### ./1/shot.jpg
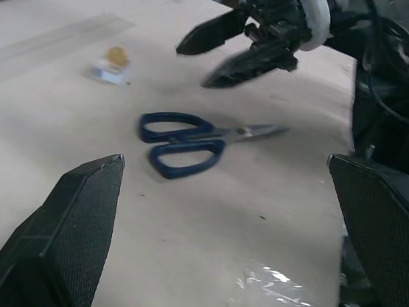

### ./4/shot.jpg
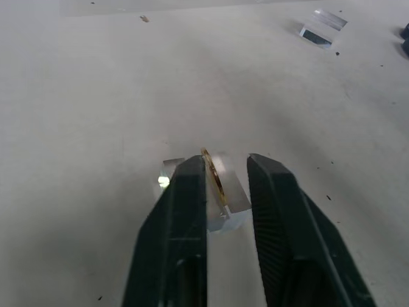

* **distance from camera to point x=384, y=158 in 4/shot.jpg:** 17.4 centimetres.
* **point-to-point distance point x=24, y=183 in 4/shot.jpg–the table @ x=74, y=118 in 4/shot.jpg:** 3.8 centimetres.
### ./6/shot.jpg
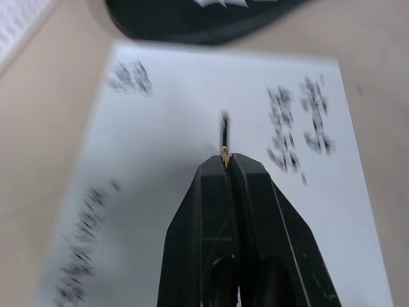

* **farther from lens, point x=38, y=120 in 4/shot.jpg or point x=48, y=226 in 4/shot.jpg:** Point x=38, y=120 in 4/shot.jpg.
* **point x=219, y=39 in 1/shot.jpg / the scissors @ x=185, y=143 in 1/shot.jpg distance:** 11.0 centimetres.
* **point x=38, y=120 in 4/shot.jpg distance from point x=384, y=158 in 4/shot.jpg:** 18.8 centimetres.
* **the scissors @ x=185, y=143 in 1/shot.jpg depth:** 26.7 centimetres.
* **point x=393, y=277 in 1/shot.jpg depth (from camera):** 6.8 centimetres.
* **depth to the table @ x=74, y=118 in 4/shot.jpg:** 13.5 centimetres.
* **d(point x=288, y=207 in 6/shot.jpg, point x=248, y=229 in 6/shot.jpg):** 1.2 centimetres.
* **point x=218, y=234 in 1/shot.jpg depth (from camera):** 21.2 centimetres.
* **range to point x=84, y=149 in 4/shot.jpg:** 12.7 centimetres.
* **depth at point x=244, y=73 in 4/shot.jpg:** 19.5 centimetres.
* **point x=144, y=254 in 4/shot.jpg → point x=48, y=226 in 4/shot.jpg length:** 5.8 centimetres.
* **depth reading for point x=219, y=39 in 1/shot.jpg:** 28.7 centimetres.
